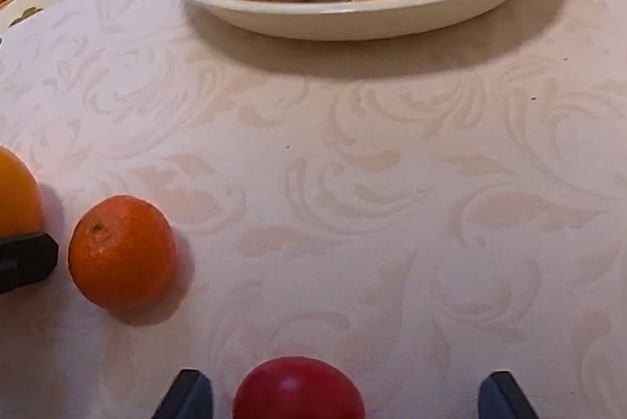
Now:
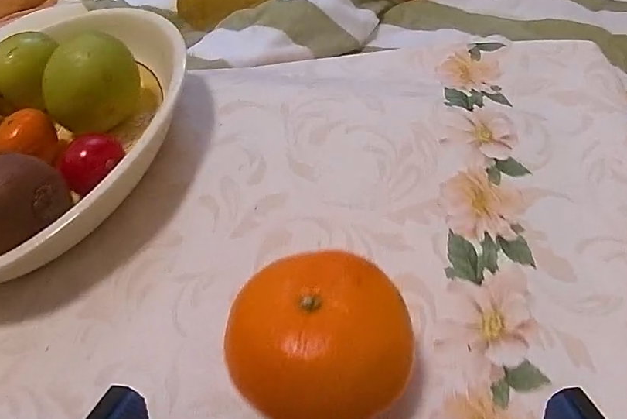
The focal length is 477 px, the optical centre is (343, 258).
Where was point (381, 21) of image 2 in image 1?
out of view
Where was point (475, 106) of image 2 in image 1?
out of view
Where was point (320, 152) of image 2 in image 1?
out of view
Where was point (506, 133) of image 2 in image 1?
out of view
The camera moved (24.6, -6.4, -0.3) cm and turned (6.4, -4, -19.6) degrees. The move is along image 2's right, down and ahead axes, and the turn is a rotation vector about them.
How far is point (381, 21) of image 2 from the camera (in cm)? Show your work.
In image 1: out of view, so can't triangulate
Estimated depth ≈ 60.9 cm
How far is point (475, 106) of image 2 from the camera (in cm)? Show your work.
In image 1: out of view, so can't triangulate
Estimated depth ≈ 23.3 cm
